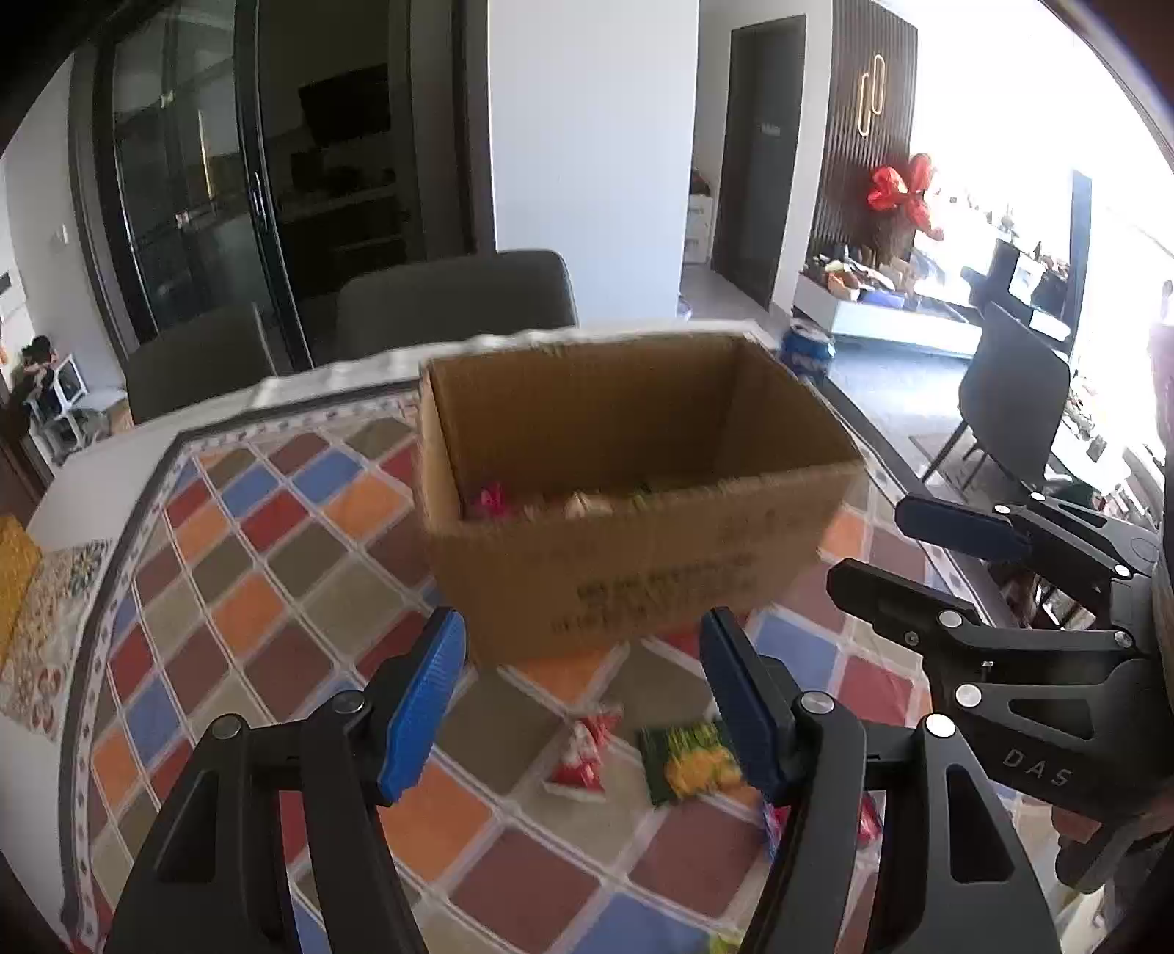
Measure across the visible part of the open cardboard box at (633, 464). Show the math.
True size ~ 20.4 cm
Edge pixels: (603, 331), (672, 630)
Apparent size = sqrt((672 - 603)**2 + (630 - 331)**2) = 307 px
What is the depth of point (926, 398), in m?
1.940
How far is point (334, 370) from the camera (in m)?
0.572
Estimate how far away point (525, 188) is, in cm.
104.6
